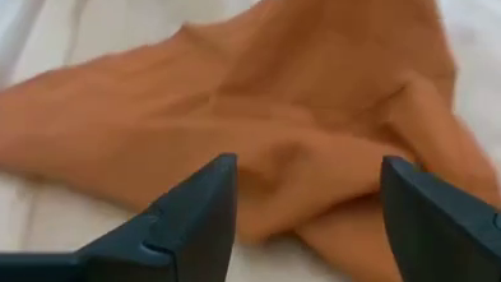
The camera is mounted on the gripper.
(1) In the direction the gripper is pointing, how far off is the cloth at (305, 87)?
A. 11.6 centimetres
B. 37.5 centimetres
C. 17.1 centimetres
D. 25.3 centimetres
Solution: C.
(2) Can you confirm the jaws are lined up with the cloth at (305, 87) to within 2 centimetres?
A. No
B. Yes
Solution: A.
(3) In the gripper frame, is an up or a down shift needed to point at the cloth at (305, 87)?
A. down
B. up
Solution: A.
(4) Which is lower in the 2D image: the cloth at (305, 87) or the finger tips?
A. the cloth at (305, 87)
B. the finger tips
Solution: B.
